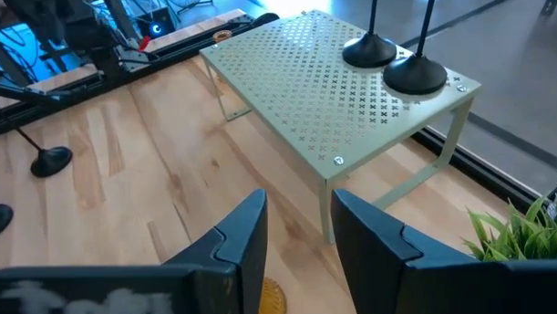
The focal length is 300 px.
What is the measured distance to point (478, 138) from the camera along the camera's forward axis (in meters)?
1.53

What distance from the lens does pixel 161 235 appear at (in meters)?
0.40

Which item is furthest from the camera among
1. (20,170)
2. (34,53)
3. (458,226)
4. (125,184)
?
(34,53)

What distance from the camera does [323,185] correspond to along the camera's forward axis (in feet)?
0.91

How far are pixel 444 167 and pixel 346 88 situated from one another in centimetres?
19.6

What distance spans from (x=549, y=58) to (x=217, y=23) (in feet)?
7.16

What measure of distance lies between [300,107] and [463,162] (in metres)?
0.25

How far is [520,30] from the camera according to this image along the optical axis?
2.14 metres

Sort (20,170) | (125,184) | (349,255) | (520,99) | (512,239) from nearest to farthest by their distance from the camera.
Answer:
(349,255), (512,239), (125,184), (20,170), (520,99)

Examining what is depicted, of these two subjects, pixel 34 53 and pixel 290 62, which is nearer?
pixel 290 62

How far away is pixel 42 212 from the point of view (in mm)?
455

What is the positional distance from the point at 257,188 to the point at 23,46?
2305mm

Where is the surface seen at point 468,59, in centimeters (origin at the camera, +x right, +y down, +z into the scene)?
(127.7, -65.4, 199.1)

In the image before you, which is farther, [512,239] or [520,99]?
[520,99]

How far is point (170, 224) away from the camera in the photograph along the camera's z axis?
0.41 metres

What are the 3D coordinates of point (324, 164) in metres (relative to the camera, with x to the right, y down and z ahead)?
(0.043, 0.007, 0.274)

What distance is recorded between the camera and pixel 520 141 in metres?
1.49

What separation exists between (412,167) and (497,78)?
188.0cm

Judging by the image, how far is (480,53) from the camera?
202.6cm

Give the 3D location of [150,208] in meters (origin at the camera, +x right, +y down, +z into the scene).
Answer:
(-0.188, 0.076, 0.435)

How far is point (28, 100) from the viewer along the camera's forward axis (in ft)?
1.96

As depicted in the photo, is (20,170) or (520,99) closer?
(20,170)

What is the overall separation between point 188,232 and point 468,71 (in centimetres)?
212.6
